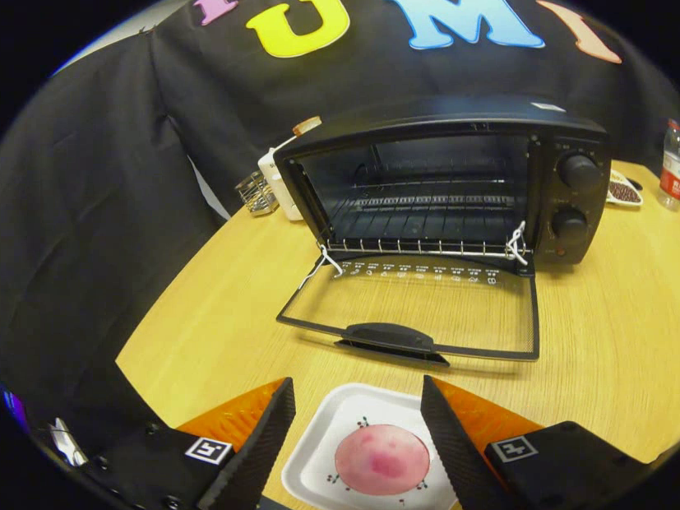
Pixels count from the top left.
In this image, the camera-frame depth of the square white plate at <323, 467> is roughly 5.9 in.
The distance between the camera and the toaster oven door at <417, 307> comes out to 10.6 in.
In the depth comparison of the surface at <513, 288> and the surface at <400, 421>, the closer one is the surface at <400, 421>.
